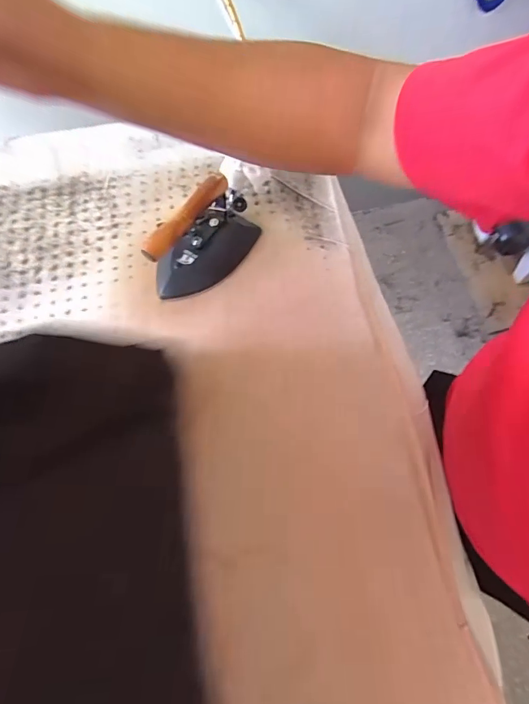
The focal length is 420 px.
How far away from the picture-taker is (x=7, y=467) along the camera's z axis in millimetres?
550

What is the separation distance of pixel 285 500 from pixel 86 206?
59.8 centimetres

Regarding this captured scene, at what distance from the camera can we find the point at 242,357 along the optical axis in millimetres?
630

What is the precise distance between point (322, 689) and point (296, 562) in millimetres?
129

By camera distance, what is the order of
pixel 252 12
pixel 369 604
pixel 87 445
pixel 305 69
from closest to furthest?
pixel 305 69 → pixel 369 604 → pixel 87 445 → pixel 252 12

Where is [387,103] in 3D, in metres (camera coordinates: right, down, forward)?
(0.100, -0.202, 0.319)

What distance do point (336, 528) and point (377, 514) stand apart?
0.195ft

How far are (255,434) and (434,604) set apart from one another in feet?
1.021

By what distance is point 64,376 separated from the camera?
578 millimetres

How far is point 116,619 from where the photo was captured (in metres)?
0.519

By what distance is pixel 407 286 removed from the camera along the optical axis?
5.020 ft

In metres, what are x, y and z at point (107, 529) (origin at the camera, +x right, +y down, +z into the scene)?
(-0.194, 0.221, 0.568)

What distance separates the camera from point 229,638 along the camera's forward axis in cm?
52.2

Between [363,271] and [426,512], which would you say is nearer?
[426,512]

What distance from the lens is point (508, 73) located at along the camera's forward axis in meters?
0.237

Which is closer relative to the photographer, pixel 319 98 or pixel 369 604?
pixel 319 98

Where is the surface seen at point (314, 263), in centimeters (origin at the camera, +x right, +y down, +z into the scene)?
(8.5, -14.9, 68.3)

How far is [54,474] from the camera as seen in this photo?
569 millimetres

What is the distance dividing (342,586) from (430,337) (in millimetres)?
1081

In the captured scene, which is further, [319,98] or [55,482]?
[55,482]

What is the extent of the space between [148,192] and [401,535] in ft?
2.244

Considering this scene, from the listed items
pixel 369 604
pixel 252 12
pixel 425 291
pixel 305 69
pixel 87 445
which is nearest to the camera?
pixel 305 69

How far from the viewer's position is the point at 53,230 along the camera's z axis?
749 mm
